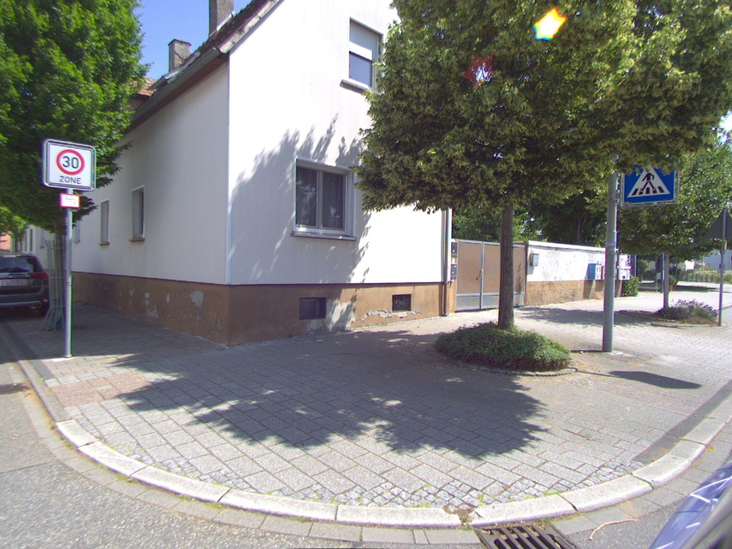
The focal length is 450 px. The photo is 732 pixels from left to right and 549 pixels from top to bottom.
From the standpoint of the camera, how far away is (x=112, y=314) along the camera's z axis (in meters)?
11.6

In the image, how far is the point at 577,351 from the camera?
25.9 ft

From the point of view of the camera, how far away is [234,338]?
737cm

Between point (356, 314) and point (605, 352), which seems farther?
point (356, 314)

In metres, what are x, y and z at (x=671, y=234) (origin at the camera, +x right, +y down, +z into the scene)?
(7.85, -1.01, 12.16)

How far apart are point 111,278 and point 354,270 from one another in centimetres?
777

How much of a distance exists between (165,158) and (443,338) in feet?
21.9

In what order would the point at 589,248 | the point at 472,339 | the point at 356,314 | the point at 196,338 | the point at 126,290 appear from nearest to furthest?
1. the point at 472,339
2. the point at 196,338
3. the point at 356,314
4. the point at 126,290
5. the point at 589,248

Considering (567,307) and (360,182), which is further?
(567,307)

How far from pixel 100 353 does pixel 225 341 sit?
6.19 ft

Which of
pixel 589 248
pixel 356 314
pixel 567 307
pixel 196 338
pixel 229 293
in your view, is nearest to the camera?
pixel 229 293

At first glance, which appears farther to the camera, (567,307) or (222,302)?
(567,307)

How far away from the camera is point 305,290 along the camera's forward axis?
27.4ft

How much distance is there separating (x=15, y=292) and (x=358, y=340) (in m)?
8.89

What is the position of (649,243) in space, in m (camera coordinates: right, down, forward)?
(7.71, -0.82, 12.85)

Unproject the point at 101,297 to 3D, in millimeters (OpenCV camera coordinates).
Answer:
(-8067, 666, 13428)

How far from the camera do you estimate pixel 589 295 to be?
17.8m

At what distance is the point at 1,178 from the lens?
7810 millimetres

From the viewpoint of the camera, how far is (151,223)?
32.7 feet

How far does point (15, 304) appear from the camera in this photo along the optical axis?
10.7 metres

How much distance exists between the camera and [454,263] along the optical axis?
11.7 m

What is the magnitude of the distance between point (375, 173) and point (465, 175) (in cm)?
195

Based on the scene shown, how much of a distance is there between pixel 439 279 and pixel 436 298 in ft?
1.49
